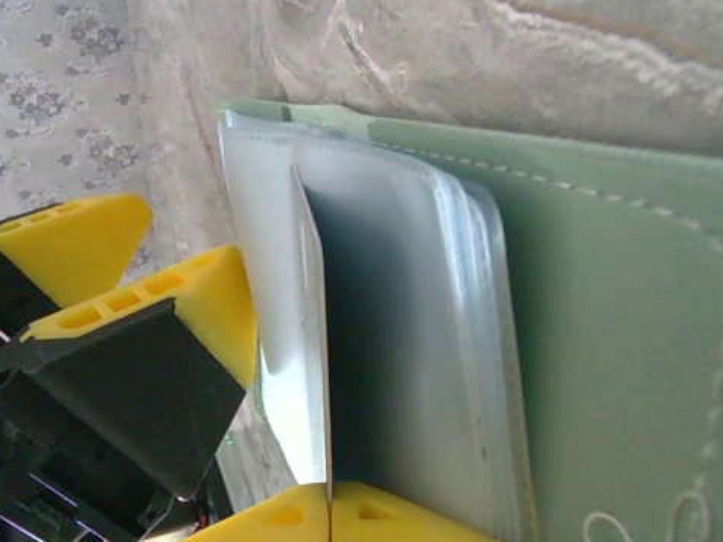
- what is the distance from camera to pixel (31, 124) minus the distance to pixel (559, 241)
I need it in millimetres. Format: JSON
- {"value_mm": 512}
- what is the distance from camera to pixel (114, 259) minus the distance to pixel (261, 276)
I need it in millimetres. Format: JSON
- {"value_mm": 97}
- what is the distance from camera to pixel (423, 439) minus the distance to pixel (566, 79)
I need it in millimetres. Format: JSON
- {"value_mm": 29}
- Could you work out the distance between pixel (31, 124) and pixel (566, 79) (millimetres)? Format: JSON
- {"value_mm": 637}
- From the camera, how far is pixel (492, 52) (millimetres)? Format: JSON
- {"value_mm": 70}
